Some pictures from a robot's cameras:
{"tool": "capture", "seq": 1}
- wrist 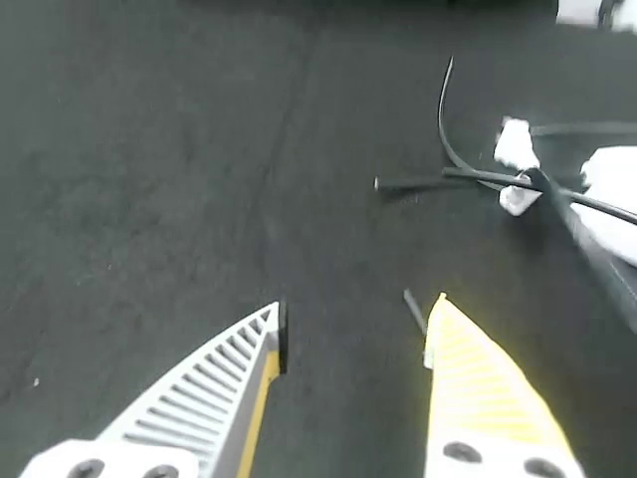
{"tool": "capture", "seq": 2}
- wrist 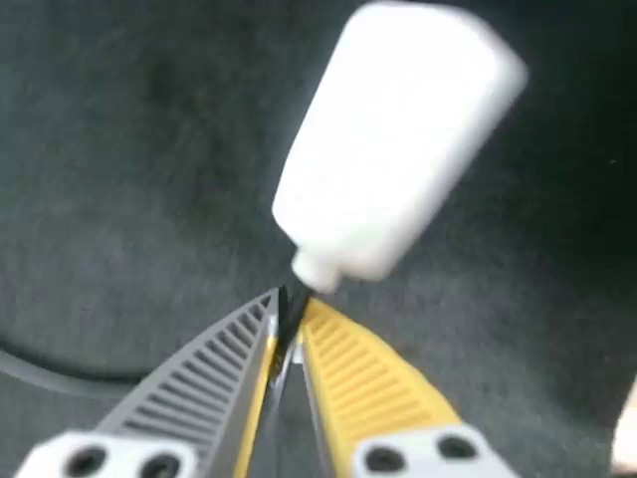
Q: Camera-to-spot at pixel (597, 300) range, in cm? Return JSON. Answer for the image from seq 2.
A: {"value_cm": 12.4}
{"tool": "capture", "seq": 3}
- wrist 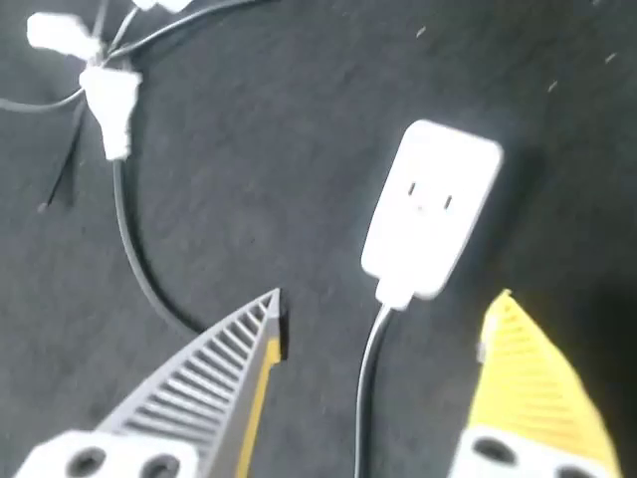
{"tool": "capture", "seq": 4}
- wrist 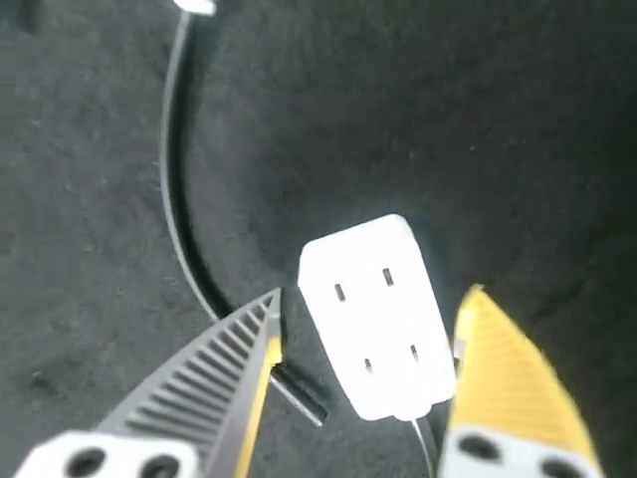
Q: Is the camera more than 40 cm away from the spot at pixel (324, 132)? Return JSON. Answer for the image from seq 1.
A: {"value": false}
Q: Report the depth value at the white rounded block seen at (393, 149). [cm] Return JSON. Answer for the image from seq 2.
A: {"value_cm": 8.2}
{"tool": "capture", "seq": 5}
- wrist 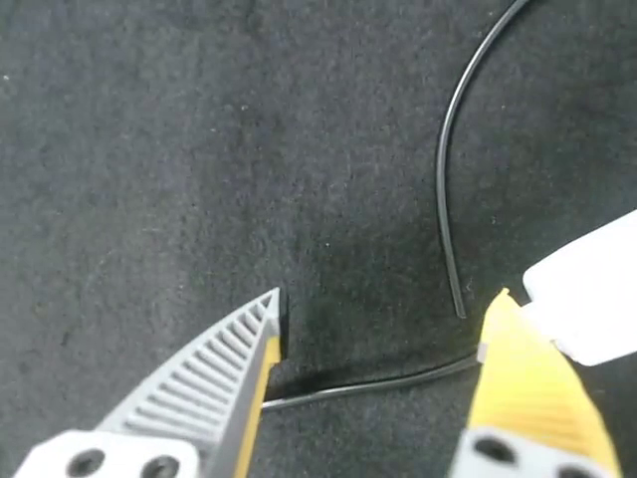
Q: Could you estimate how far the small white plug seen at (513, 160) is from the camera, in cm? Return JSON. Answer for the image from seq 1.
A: {"value_cm": 28.7}
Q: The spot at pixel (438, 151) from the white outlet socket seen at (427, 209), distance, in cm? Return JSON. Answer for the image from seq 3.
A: {"value_cm": 1.9}
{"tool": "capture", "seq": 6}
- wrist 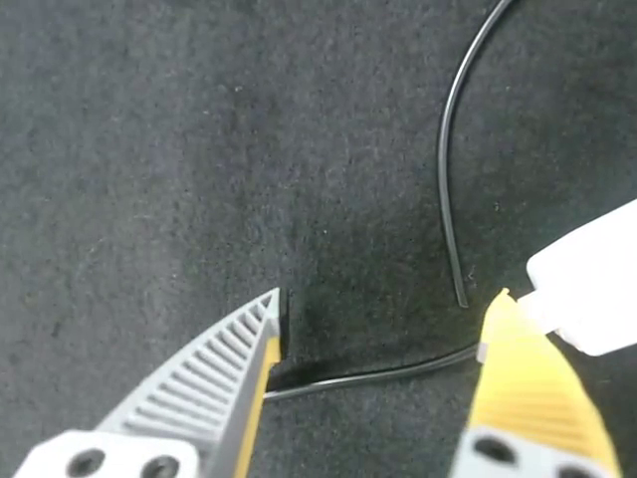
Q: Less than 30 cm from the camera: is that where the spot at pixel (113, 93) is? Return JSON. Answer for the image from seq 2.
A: {"value": true}
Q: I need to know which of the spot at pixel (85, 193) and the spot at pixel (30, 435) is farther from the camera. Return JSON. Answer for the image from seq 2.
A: {"value": "spot at pixel (30, 435)"}
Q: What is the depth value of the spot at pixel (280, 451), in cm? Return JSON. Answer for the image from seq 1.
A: {"value_cm": 19.7}
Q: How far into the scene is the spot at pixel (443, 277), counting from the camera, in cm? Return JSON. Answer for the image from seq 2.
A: {"value_cm": 13.0}
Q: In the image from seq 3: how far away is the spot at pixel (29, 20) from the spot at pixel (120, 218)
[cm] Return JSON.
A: {"value_cm": 13.7}
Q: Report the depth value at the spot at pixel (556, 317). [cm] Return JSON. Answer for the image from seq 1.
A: {"value_cm": 23.4}
